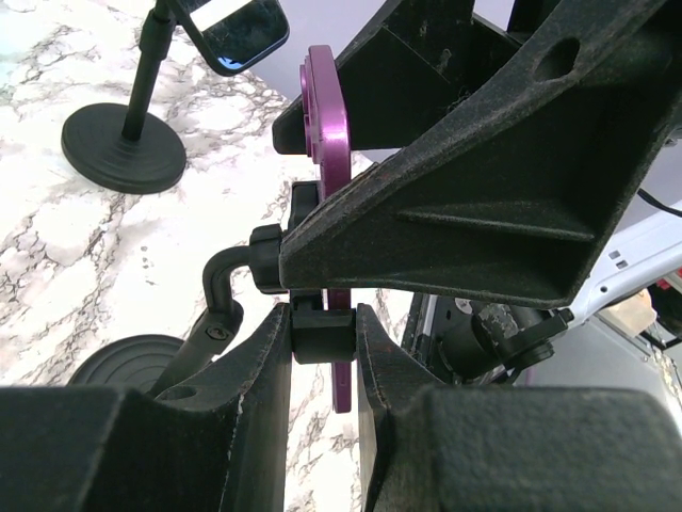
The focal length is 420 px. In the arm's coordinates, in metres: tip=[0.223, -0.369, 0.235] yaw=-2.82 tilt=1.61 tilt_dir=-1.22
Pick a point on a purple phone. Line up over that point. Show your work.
Purple phone: at (327, 139)
Going straight down, the gripper lands at: (325, 314)
Offset right in the picture ~ -0.032 m
Offset up in the picture ~ 0.003 m
Picture right, in the arm's axes = (cos(yaw), sin(yaw)) = (cos(-2.82), sin(-2.82)) = (-0.949, -0.316)
Picture up, in the arm's axes = (-sin(yaw), cos(yaw)) = (0.316, -0.949)
Move = offset right * picture right + offset up * picture up = -0.032 * (-0.949, -0.316) + 0.003 * (0.316, -0.949) = (0.031, 0.007) m
New position = tip + move = (0.223, -0.369) + (0.031, 0.007) = (0.254, -0.362) m
Distance to move = sqrt(0.031**2 + 0.007**2) = 0.032 m
Lined up to begin with (within 0.02 m)? 0.032 >= 0.02, so no
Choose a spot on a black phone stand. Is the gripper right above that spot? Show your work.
Black phone stand: at (139, 159)
Going straight down, the gripper lands at: (325, 314)
Offset right in the picture ~ -0.116 m
Offset up in the picture ~ 0.258 m
Picture right, in the arm's axes = (cos(yaw), sin(yaw)) = (cos(-2.82), sin(-2.82)) = (-0.949, -0.316)
Picture up, in the arm's axes = (-sin(yaw), cos(yaw)) = (0.316, -0.949)
Move = offset right * picture right + offset up * picture up = -0.116 * (-0.949, -0.316) + 0.258 * (0.316, -0.949) = (0.192, -0.208) m
New position = tip + move = (0.223, -0.369) + (0.192, -0.208) = (0.415, -0.577) m
Distance to move = sqrt(0.192**2 + (-0.208)**2) = 0.283 m
Lined up (within 0.02 m)? 0.283 >= 0.02, so no
